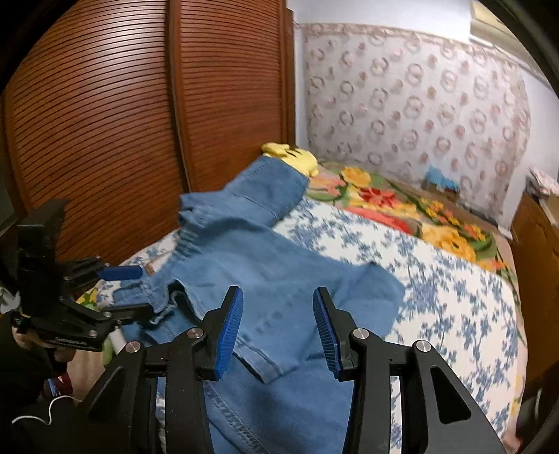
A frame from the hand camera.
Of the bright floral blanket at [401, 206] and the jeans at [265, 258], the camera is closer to the jeans.
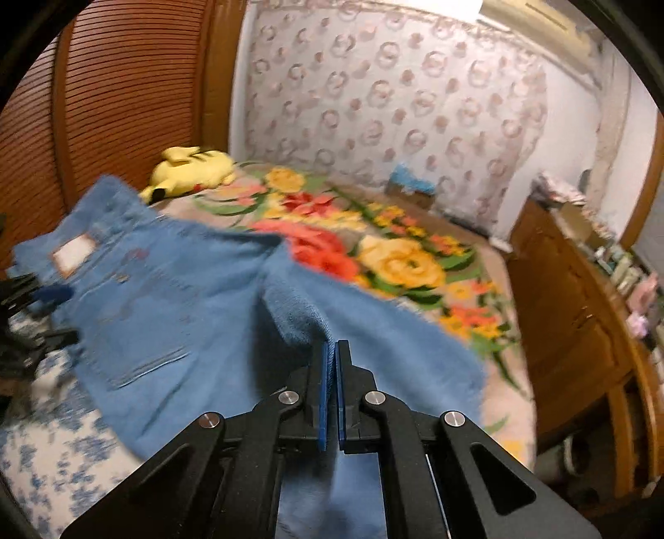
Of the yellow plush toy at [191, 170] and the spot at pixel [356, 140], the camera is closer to the yellow plush toy at [191, 170].
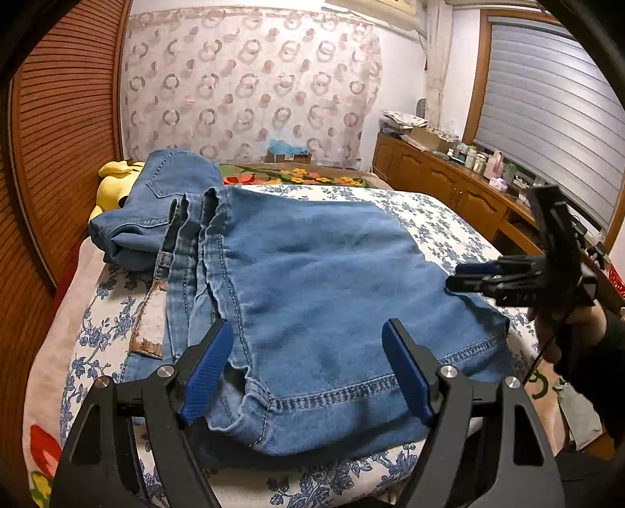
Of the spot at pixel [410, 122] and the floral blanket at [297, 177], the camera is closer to the floral blanket at [297, 177].
